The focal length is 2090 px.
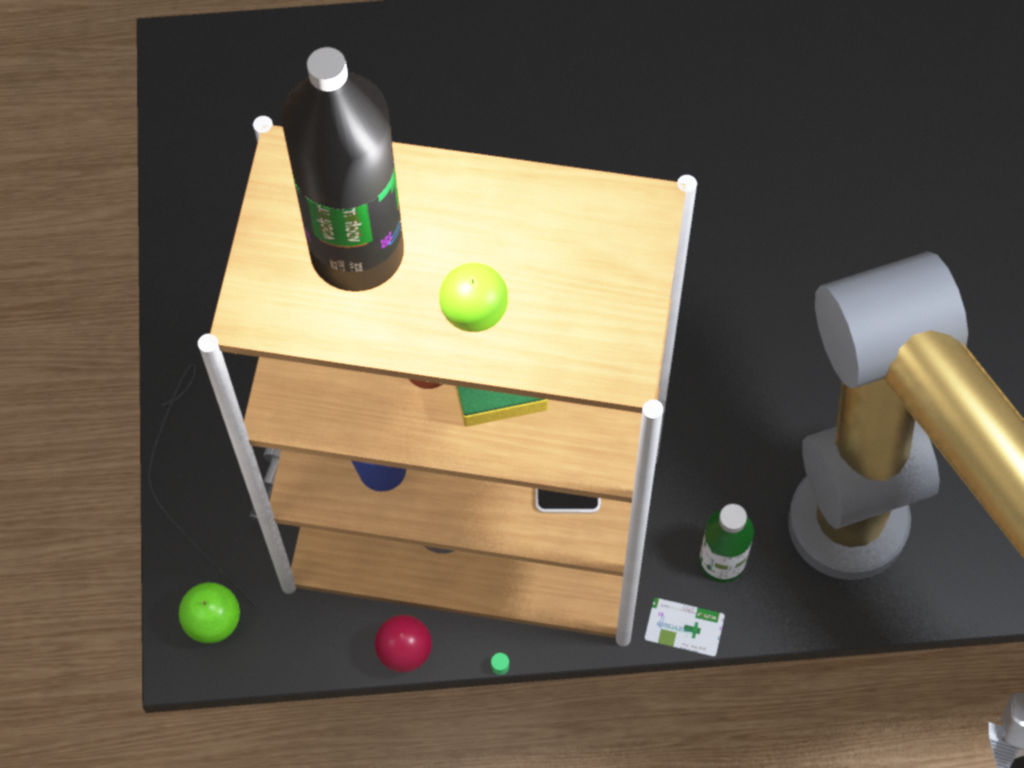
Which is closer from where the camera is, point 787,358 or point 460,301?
point 460,301

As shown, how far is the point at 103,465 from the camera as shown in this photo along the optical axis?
10.720 ft

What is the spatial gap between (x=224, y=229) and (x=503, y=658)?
688 millimetres

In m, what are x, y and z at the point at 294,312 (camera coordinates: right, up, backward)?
(-0.198, 0.065, -1.900)

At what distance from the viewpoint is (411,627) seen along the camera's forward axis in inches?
95.39

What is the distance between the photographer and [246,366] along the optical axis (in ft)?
8.634

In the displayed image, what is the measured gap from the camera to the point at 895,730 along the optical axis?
10.111 feet

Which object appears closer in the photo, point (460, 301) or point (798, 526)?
point (460, 301)

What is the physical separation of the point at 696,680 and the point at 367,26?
107.7 centimetres

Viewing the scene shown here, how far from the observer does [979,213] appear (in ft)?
8.895

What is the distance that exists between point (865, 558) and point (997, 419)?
0.465 m

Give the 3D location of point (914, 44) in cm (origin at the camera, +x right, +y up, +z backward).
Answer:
(54.3, 45.8, -281.9)

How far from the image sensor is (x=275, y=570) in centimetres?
252.0

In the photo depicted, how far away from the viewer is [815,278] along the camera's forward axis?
8.775 feet

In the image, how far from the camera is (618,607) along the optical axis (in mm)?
2482

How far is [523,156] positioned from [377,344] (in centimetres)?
91.7
